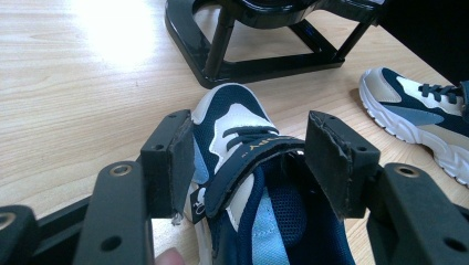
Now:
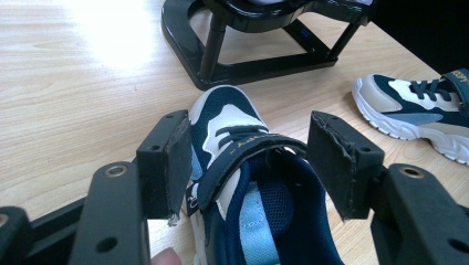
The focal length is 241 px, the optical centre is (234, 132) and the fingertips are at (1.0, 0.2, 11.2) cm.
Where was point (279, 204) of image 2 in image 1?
[291, 212]
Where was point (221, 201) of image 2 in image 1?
[232, 209]
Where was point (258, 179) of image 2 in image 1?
[268, 184]
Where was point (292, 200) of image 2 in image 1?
[305, 208]
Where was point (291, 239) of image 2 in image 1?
[304, 249]
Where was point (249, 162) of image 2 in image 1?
[262, 167]
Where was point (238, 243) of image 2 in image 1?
[250, 257]
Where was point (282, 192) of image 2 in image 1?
[294, 199]
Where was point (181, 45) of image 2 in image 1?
[185, 41]
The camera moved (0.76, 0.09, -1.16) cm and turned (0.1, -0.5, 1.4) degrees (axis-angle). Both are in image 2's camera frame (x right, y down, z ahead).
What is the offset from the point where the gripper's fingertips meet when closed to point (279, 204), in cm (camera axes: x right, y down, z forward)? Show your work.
Match in image 1: (291, 212)
Lens distortion: small
Without the rotation = (291, 212) rotated by (-0.1, 0.5, -1.4) degrees = (295, 211)
Parallax in x = 295 − 279 = 16 px
Pixels from centre = 295 − 234 = 61 px
Depth = (focal length × move right − pixels from centre × move ahead) / parallax = (241 × 0.76 − 61 × (-1.16)) / 16 = (183.16 − (-70.76)) / 16 = 253.92 / 16 = 15.9 cm
Right of the camera = (x − centre x) × depth / focal length = (279 − 234) × 15.9 / 241 = 3.0 cm
Down from the camera = (y − centre y) × depth / focal length = (204 − 132) × 15.9 / 241 = 4.8 cm
Offset = (right, down, depth) − fingertips = (3.0, 4.8, 15.9) − (1.0, 0.2, 11.2) = (2.0, 4.6, 4.7) cm
Between the fingers? no
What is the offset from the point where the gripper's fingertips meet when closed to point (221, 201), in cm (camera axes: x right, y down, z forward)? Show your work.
Match in image 1: (232, 209)
Lens distortion: small
Without the rotation = (232, 209) rotated by (-0.1, 0.5, -1.4) degrees = (236, 209)
Parallax in x = 236 − 221 = 15 px
Pixels from centre = 236 − 234 = 2 px
Depth = (focal length × move right − pixels from centre × move ahead) / parallax = (241 × 0.76 − 2 × (-1.16)) / 15 = (183.16 − (-2.32)) / 15 = 185.48 / 15 = 12.4 cm
Right of the camera = (x − centre x) × depth / focal length = (221 − 234) × 12.4 / 241 = -0.7 cm
Down from the camera = (y − centre y) × depth / focal length = (201 − 132) × 12.4 / 241 = 3.6 cm
Offset = (right, down, depth) − fingertips = (-0.7, 3.6, 12.4) − (1.0, 0.2, 11.2) = (-1.7, 3.4, 1.2) cm
Between the fingers? no
